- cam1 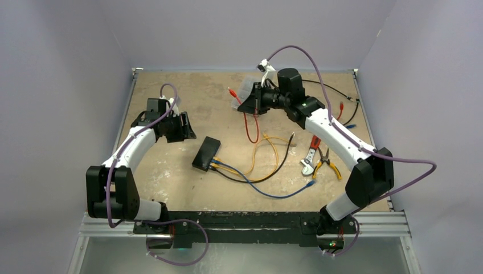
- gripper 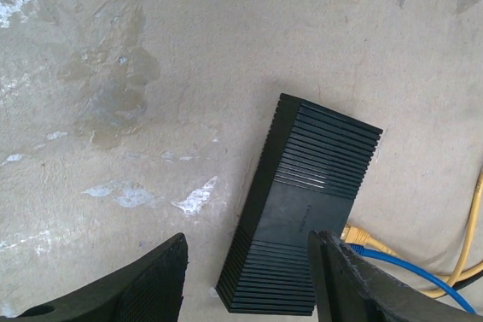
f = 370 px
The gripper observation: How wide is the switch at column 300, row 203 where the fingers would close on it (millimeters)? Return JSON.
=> {"value_mm": 70}
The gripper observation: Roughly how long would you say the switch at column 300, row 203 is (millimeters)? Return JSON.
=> {"value_mm": 137}
